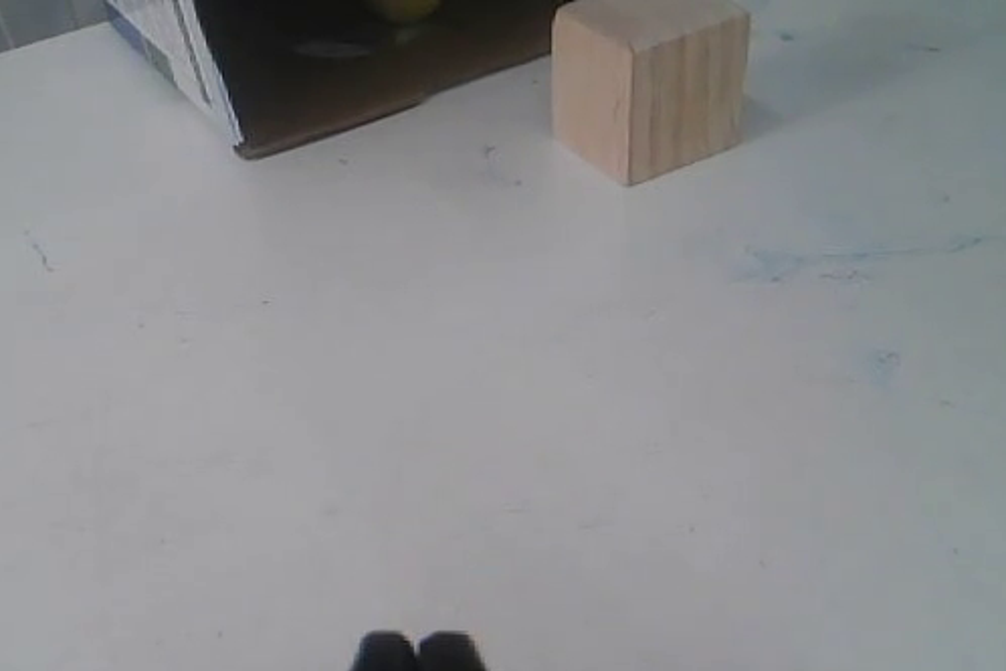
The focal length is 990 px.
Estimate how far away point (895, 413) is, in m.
0.32
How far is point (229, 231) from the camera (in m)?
0.46
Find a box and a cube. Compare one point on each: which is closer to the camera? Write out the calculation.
Box: pixel (172, 47), depth ≈ 50.3 cm
Cube: pixel (651, 83), depth ≈ 41.9 cm
Compare the depths: 41.9 < 50.3
Closer: cube
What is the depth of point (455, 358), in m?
0.37
